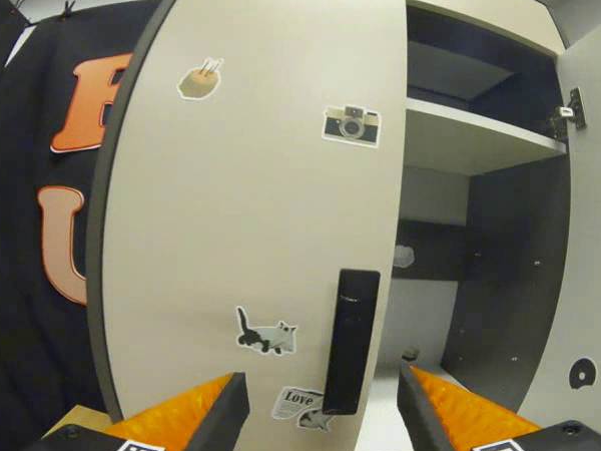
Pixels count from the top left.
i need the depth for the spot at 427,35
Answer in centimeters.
34.2 centimeters.
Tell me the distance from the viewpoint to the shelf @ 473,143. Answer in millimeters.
355 millimeters.
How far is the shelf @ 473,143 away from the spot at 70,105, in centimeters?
88.0 centimeters.
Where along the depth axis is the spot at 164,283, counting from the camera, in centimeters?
24.9 centimeters.
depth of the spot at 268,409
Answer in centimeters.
25.4 centimeters.
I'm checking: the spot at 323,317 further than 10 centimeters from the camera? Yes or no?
Yes.
